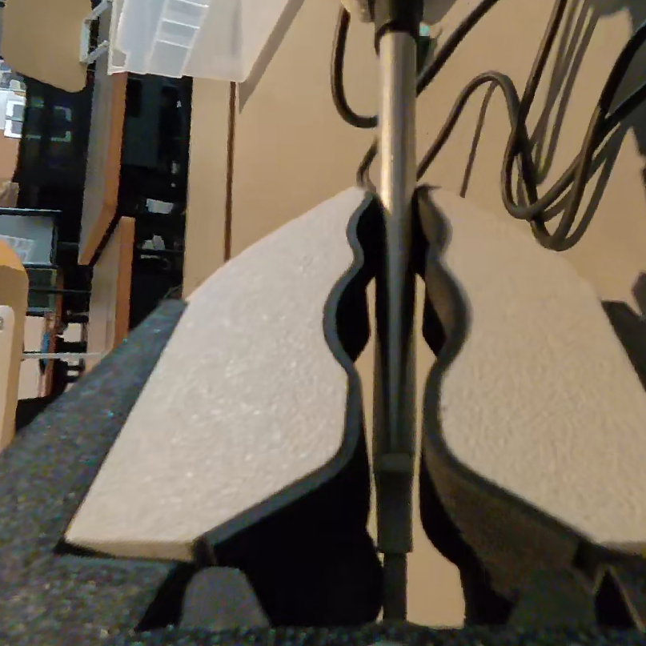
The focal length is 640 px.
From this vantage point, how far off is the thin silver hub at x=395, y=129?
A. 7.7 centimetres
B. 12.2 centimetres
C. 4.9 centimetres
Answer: B.
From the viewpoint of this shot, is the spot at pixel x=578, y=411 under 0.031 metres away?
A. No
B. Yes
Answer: A.
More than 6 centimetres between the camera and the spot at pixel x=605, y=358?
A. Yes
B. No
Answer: A.
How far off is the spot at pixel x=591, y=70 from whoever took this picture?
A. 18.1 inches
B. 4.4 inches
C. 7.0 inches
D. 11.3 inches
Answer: C.
